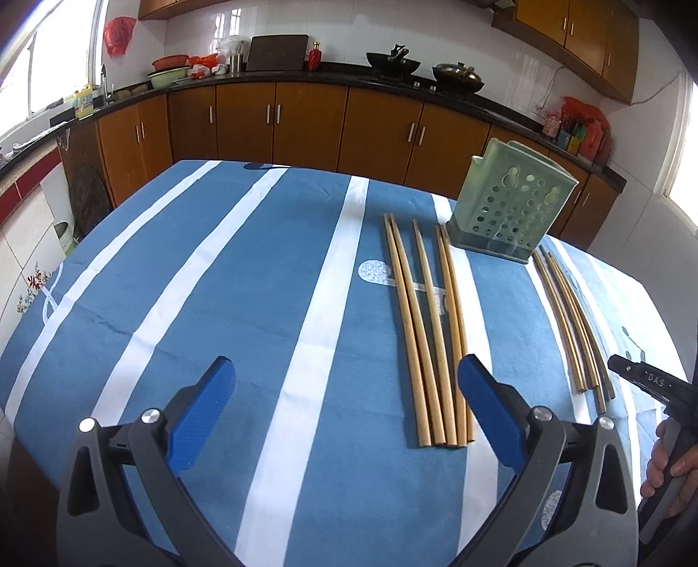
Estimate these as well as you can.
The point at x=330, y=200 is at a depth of 34 centimeters.
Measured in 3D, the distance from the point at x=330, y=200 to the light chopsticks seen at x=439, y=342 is 23 centimeters.
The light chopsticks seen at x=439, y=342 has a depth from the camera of 20 centimeters.
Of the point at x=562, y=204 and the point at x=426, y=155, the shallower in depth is the point at x=562, y=204.
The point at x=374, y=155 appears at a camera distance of 130 centimeters.
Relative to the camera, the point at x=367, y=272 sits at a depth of 25 centimeters.
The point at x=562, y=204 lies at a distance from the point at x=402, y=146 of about 118 centimeters.
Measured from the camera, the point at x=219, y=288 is 21 centimeters away.
